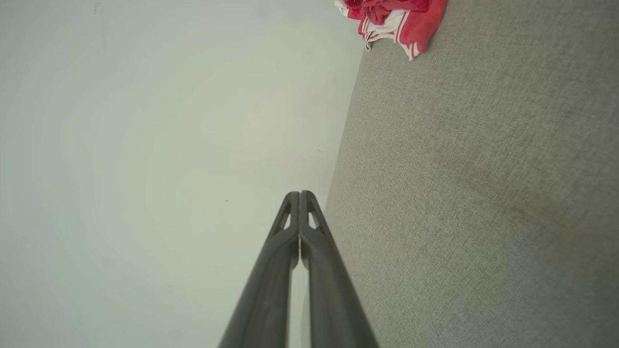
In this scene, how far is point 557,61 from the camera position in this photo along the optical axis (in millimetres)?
121

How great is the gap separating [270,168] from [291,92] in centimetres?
20.6

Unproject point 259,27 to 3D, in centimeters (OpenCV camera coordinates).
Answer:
(-11.0, -32.3, 54.0)

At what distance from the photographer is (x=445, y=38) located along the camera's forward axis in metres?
0.20

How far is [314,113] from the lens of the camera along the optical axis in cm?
61.9

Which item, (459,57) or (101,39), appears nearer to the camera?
(459,57)

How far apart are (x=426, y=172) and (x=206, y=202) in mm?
630

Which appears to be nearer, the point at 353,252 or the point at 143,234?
the point at 353,252

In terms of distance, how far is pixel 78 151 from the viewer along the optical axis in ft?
1.79

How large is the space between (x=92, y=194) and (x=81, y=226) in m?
0.11

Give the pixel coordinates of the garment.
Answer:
[394, 20]

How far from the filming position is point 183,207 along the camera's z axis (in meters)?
0.68

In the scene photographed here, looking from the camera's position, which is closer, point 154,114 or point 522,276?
point 522,276

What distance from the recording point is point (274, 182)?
0.68 m

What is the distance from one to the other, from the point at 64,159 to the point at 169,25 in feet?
1.32

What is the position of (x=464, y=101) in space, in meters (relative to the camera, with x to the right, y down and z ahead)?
(0.114, -0.053, 0.176)

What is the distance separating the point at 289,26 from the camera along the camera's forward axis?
1.787ft

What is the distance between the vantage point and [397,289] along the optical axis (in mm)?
217
